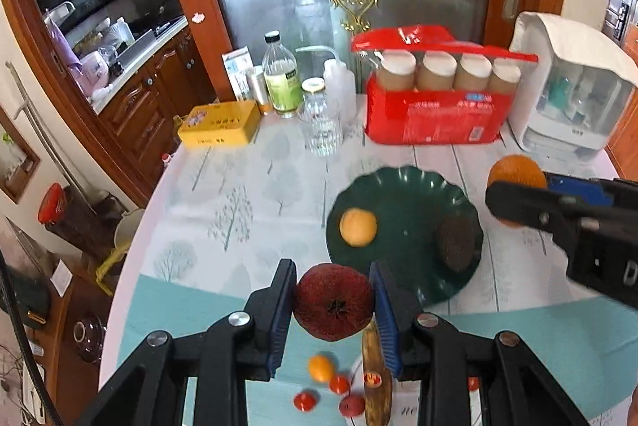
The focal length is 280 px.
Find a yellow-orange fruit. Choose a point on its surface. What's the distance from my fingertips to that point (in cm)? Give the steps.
Where the fingertips would meet: pixel (328, 270), depth: about 13.1 cm
Yellow-orange fruit: pixel (358, 226), depth: about 38.4 cm
Forward = object depth - fingertip depth = 38.4 - 13.1 = 25.3 cm
Right of the fingertips: about 4.2 cm
Down from the fingertips: about 0.5 cm
Total distance = sqrt(forward^2 + right^2 + down^2) = sqrt(25.3^2 + 4.2^2 + 0.5^2) = 25.7 cm
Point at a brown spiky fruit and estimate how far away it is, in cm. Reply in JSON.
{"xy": [458, 242], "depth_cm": 34.4}
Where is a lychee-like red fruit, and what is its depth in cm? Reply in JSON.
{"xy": [351, 405], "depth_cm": 26.7}
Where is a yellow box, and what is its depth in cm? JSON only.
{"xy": [220, 123], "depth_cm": 56.3}
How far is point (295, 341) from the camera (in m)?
0.34
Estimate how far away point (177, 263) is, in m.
0.43
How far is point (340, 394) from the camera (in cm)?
29.6
